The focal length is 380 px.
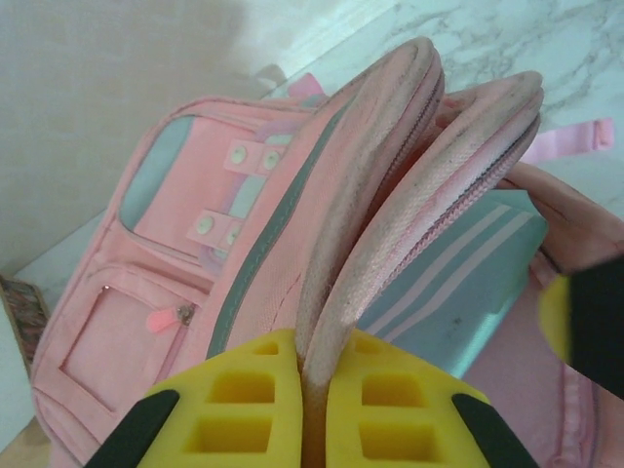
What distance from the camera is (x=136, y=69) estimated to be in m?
0.394

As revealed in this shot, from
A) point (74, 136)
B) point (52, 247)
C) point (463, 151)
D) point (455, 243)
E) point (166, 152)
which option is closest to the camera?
point (463, 151)

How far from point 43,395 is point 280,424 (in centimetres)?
31.7

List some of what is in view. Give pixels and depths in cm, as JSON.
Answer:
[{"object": "light-blue striped pouch", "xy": [458, 272], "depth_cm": 20.2}]

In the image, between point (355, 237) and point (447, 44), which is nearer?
point (355, 237)

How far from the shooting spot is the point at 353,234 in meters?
0.080

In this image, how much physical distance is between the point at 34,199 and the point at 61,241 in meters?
0.076

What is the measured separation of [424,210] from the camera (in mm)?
72

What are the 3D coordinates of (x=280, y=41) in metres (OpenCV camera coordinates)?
(-0.036, -0.226, 0.450)

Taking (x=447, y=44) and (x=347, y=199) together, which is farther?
(x=447, y=44)

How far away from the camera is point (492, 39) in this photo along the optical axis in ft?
1.357

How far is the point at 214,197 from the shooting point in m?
0.290

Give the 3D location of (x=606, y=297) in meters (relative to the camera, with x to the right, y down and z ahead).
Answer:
(0.108, 0.024, 0.137)

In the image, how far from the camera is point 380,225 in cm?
7.3

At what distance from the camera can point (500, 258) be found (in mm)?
198

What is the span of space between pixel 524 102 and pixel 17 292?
1.794ft

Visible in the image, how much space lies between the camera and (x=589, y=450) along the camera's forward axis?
0.670 ft

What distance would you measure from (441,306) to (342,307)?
0.142 meters
